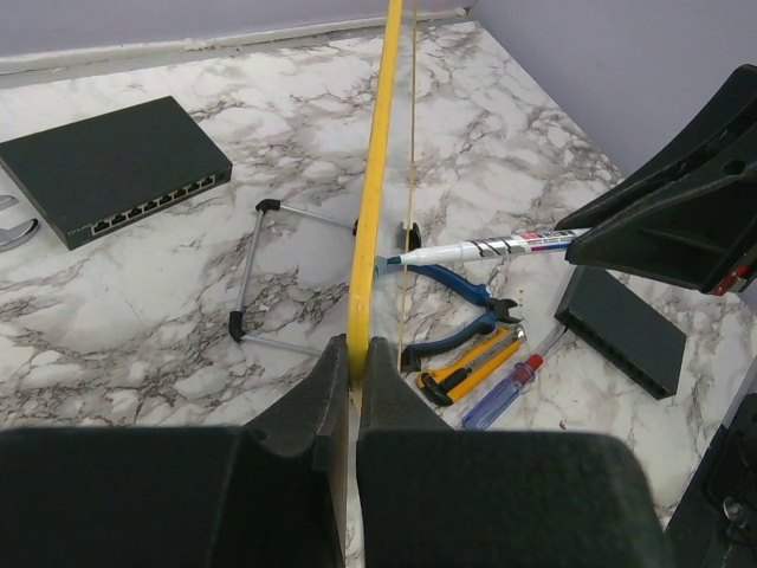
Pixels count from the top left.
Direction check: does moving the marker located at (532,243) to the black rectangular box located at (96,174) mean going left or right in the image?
left
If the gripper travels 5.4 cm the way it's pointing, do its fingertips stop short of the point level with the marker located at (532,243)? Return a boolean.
true
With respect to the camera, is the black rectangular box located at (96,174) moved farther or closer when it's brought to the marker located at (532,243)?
closer
